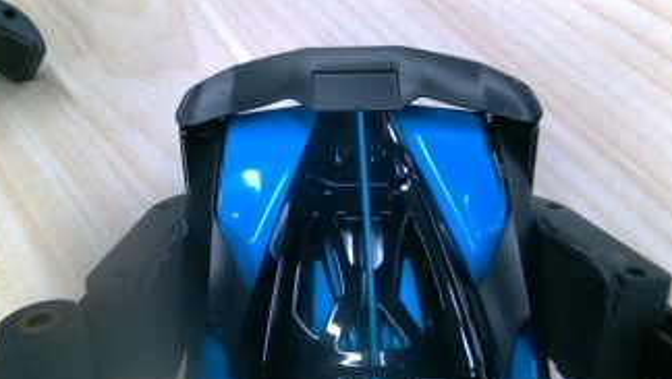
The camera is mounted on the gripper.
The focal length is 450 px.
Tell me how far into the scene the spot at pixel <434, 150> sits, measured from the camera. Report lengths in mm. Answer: 74
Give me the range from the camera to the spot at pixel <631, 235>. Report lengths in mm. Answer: 111
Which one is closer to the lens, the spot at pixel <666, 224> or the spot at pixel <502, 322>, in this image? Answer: spot at pixel <502, 322>
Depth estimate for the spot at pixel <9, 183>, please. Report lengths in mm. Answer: 120
